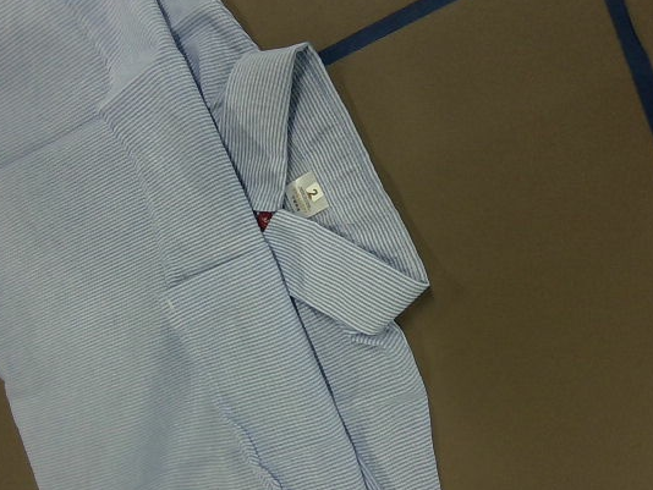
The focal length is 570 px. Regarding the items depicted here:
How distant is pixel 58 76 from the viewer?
376 mm

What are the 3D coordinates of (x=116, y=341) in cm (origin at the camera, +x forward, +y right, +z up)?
(39.4, -14.7, -6.8)

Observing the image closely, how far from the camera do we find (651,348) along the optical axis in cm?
30.2

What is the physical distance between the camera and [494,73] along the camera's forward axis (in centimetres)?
31.1

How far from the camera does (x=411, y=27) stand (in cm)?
32.3

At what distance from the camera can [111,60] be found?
358mm

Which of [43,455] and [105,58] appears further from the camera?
[43,455]

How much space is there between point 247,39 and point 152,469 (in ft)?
0.995

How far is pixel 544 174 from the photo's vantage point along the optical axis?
30.9 cm

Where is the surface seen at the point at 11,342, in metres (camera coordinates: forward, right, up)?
(0.426, -0.240, -0.075)

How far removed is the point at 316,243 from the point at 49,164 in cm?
20.2

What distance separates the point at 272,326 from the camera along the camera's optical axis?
0.352 metres

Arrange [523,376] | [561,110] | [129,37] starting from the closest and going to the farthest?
1. [561,110]
2. [523,376]
3. [129,37]

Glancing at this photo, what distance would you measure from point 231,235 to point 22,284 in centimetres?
18.2

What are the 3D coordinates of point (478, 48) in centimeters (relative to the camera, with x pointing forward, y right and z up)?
(31.2, 8.4, 10.8)

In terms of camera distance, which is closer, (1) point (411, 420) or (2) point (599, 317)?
(2) point (599, 317)

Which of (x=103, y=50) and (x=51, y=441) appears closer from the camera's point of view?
(x=103, y=50)

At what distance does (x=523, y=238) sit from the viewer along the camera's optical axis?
317 mm

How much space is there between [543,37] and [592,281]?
0.133m

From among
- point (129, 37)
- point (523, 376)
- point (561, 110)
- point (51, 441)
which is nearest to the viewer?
point (561, 110)

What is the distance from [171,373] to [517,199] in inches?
9.93

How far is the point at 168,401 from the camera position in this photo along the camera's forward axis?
39.4 cm

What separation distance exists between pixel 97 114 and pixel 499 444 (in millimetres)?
326
